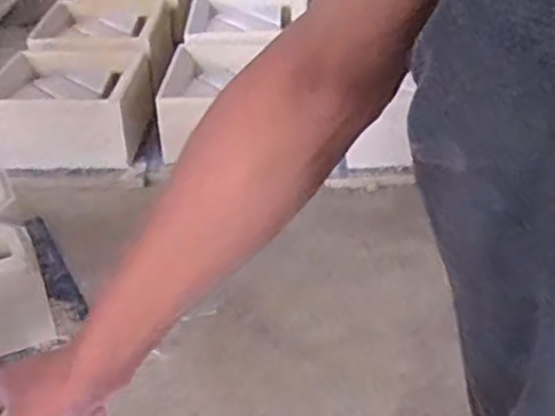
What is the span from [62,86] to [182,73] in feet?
0.587

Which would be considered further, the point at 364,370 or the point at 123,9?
the point at 123,9

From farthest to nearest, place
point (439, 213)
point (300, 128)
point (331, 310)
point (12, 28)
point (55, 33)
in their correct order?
point (12, 28) → point (55, 33) → point (331, 310) → point (300, 128) → point (439, 213)

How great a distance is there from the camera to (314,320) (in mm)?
819

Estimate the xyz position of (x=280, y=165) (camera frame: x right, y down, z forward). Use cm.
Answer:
(0.2, -2.4, 43.3)

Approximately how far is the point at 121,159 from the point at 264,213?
66.9cm

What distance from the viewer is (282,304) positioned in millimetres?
834

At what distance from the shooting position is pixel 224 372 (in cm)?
76.6

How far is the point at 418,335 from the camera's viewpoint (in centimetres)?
81.5

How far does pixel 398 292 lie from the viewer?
2.879ft

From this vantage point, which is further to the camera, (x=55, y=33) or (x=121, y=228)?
(x=55, y=33)

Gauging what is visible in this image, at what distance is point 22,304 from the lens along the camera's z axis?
2.466 feet

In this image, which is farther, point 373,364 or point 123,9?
point 123,9

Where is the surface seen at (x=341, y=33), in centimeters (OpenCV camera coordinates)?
(3.0, -8.2, 36.1)

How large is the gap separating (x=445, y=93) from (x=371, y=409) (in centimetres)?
51.0

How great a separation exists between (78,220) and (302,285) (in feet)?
1.078

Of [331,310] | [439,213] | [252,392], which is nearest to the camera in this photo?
[439,213]

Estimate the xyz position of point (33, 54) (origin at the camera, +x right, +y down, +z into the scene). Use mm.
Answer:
(-380, -239, 1183)

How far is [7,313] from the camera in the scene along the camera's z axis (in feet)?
2.462

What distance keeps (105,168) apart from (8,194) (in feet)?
0.752

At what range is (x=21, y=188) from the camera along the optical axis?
3.244ft

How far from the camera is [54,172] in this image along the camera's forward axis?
104.3cm

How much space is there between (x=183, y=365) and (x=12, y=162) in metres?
0.428
